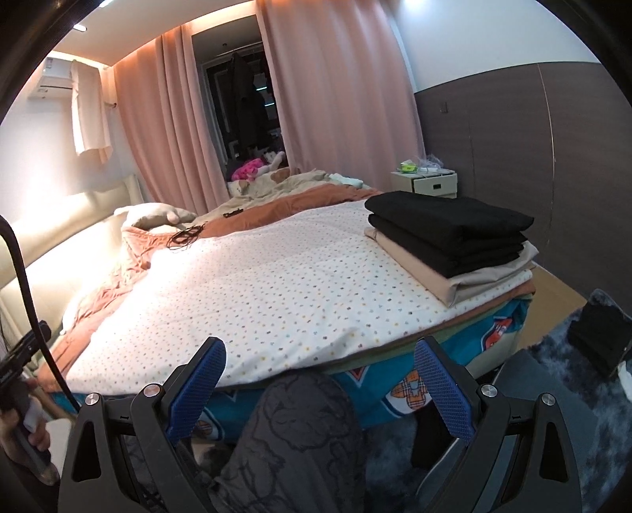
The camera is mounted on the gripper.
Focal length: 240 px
depth reading for point 507,345: 472 mm
estimated depth of point 496,339: 461 mm
the folded black clothes seen at 450,229-the patterned knee seen at 300,434 closer to camera: the patterned knee
true distance the patterned knee seen at 300,434 to point 256,203: 1358 mm
depth at point 507,311: 433 mm
depth diff point 373,113 - point 264,225: 538 mm
closest between point 217,180 and point 256,203: point 256,203
